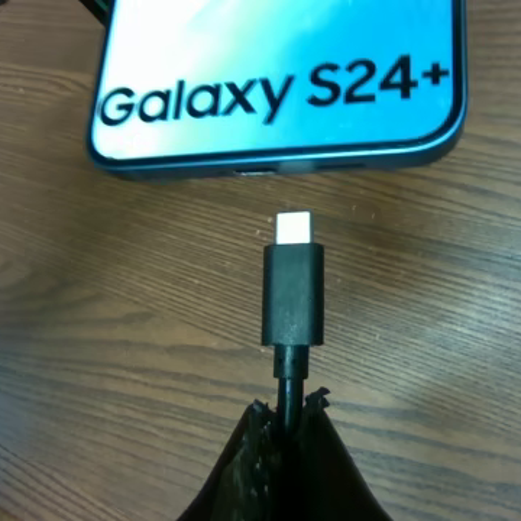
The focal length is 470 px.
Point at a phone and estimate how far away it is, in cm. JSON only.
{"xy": [255, 87], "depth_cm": 8.8}
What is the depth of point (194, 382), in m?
0.289
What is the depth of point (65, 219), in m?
0.355
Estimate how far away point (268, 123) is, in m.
0.085
